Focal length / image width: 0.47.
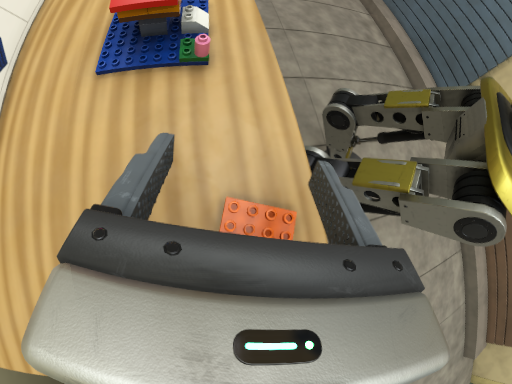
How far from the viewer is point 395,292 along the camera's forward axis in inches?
2.39

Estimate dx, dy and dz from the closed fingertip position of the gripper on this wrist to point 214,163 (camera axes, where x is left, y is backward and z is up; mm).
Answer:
(30, -62, 5)

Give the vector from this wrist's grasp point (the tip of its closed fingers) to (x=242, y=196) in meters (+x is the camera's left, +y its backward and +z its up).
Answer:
(0.005, -0.061, -0.024)

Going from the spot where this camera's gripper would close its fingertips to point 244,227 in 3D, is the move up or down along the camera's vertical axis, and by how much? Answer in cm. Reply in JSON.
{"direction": "down", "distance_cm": 4.9}

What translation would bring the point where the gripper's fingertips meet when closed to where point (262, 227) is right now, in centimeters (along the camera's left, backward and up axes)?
(-1.2, -5.3, -5.0)

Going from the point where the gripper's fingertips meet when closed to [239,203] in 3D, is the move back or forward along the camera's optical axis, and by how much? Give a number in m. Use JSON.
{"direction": "forward", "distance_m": 0.053}

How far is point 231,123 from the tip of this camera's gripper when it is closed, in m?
0.089

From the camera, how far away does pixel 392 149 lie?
1.215m

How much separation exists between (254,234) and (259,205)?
0.083 ft

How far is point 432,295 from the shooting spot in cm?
108.5

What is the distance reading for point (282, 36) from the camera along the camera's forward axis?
123.0cm

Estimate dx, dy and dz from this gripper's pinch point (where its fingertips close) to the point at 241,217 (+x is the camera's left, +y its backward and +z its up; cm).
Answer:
(0.6, -5.1, -4.1)

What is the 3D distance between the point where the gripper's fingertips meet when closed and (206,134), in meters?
0.084

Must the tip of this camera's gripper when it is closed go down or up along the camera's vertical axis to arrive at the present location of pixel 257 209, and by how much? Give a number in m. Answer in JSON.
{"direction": "down", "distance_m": 0.035}

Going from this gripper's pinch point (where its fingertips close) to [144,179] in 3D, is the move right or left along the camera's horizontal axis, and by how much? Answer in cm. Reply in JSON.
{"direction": "left", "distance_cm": 4.1}

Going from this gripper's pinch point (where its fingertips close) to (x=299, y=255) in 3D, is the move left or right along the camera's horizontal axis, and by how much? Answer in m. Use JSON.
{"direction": "right", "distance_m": 0.019}

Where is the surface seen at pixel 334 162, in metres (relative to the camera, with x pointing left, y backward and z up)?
(-0.166, -0.493, 0.062)

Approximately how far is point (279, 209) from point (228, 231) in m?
0.048

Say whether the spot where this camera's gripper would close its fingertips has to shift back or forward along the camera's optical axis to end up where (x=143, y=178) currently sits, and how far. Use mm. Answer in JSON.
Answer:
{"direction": "back", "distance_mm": 54}

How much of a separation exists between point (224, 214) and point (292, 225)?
0.197 ft
